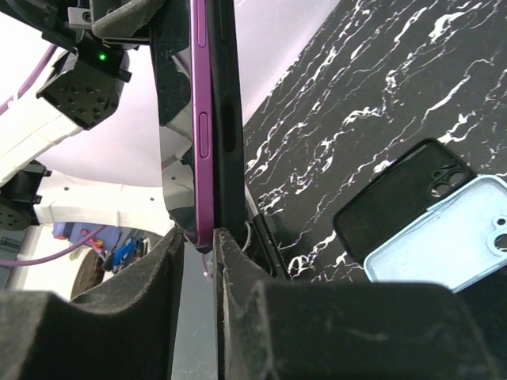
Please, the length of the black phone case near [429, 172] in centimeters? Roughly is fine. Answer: My estimate is 15 centimetres.
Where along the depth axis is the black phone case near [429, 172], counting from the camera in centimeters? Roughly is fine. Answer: Somewhere near 36 centimetres.
